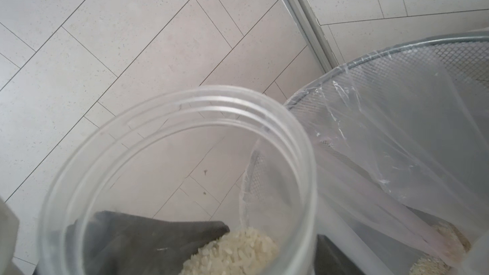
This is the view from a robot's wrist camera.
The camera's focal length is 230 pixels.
Quick check: fingertips to the plastic liner at (x=425, y=122), along the approach axis, how far, in centimetres? Use a full sentence.
The axial distance from the jaws to the plastic liner at (x=425, y=122) is 14.6 cm.
Should the jaws be shifted right to match up with the plastic liner at (x=425, y=122)?
Yes
